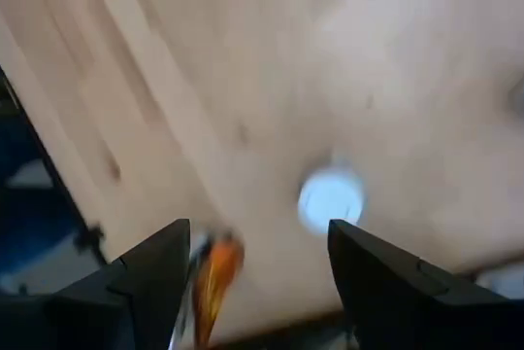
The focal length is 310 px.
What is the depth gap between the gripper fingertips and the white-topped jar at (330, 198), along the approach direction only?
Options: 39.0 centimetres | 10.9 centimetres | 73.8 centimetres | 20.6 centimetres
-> 10.9 centimetres
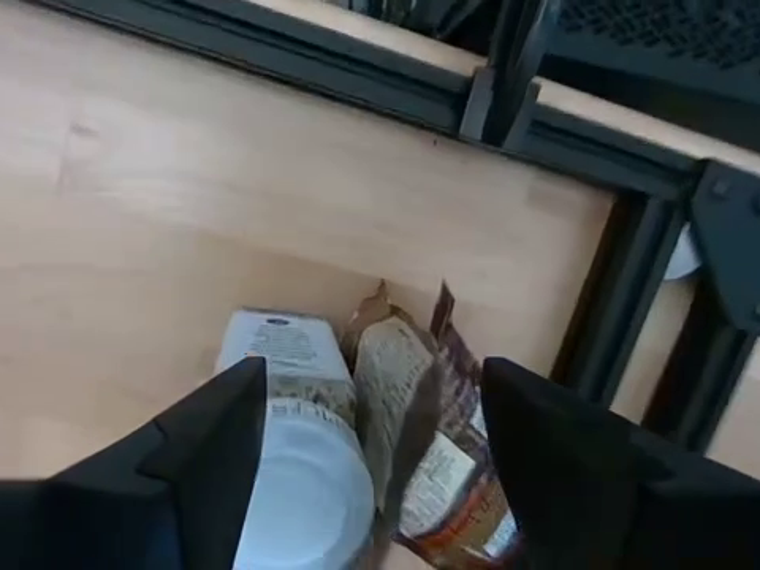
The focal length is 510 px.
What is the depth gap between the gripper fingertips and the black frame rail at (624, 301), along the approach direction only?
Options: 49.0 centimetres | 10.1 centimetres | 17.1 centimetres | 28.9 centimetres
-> 10.1 centimetres
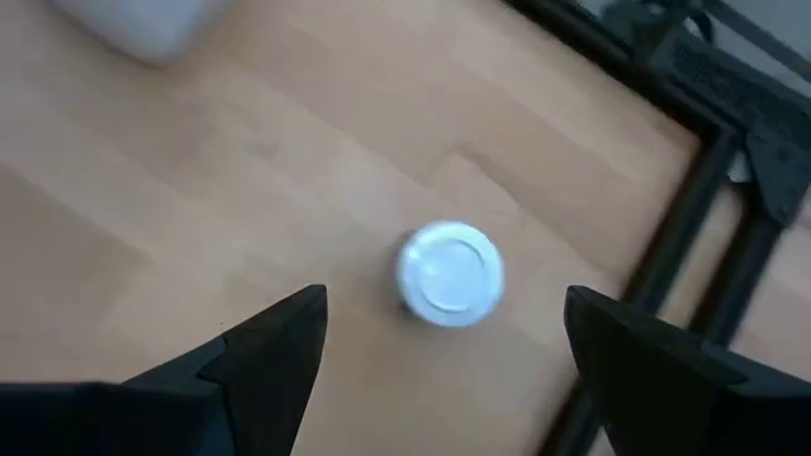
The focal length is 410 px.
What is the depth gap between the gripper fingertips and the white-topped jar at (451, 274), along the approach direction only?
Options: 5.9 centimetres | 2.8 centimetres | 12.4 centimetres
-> 5.9 centimetres
